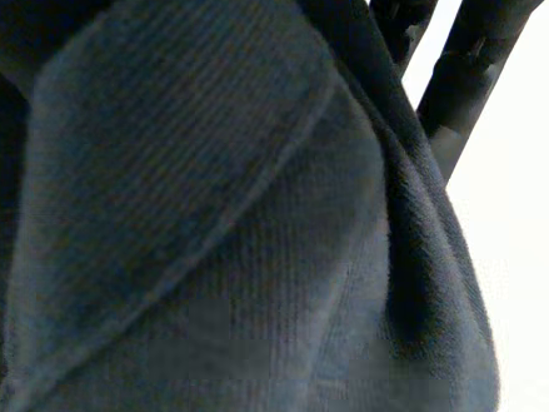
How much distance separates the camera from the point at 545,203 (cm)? ~56.0cm
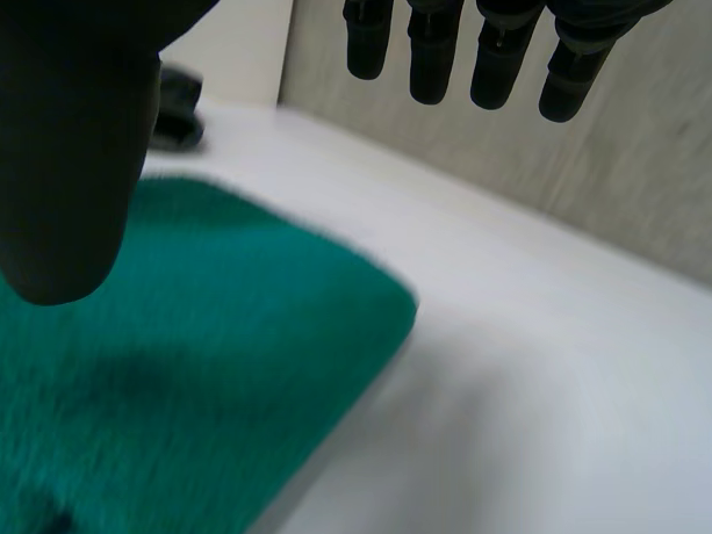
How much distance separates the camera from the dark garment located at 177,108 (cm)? ~46.0cm
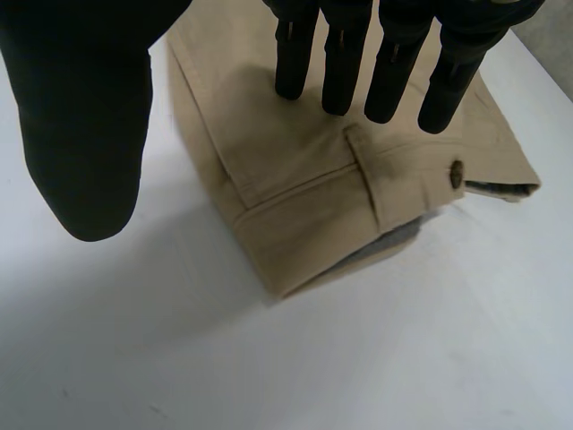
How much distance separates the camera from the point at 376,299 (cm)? ~19.7cm
